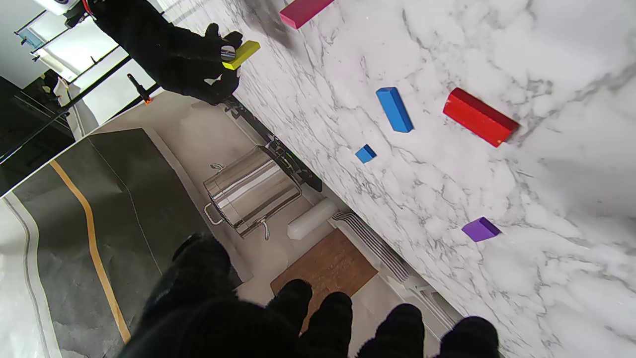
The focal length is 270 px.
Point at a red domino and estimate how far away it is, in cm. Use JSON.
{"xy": [467, 110], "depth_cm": 17.2}
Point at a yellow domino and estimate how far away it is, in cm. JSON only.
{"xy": [250, 46], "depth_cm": 30.3}
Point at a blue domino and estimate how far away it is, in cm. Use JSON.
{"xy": [387, 93], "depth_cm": 22.9}
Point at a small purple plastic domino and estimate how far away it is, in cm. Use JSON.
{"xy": [480, 229], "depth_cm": 26.4}
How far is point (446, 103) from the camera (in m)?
0.18
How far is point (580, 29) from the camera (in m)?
0.11
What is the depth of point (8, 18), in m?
3.54
